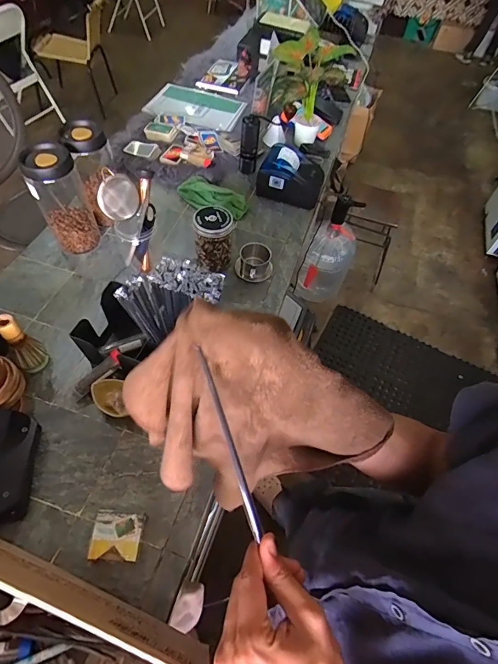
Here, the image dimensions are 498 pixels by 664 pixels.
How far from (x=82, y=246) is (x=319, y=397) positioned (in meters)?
0.78

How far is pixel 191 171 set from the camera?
1089 mm

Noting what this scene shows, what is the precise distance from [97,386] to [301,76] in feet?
3.43

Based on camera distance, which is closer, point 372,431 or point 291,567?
point 291,567

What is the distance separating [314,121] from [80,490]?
124.6cm

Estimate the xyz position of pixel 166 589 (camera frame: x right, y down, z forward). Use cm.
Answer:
(-12.4, 39.1, 55.7)

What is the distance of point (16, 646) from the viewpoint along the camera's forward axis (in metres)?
0.46

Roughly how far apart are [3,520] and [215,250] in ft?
2.10

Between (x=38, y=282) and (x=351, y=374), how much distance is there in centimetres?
153.5

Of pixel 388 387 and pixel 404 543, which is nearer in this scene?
pixel 404 543

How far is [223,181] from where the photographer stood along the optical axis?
3.643 feet

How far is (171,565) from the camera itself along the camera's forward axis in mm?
574

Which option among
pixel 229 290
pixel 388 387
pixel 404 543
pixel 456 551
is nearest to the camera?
pixel 456 551

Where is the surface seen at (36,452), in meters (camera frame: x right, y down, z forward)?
(-0.368, 0.209, 0.638)

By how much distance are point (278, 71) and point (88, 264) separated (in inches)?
32.93

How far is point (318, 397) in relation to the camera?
35.0 centimetres

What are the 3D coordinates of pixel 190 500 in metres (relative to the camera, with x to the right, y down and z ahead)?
(-0.099, 0.285, 0.619)

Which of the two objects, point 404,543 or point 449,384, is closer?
point 404,543

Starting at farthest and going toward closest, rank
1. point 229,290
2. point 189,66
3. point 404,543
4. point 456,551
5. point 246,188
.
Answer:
point 189,66
point 246,188
point 229,290
point 404,543
point 456,551

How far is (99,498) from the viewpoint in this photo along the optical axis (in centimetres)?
61.0

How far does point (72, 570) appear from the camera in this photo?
0.55 metres

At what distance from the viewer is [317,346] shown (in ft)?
6.51

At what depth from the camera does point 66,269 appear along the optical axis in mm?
887
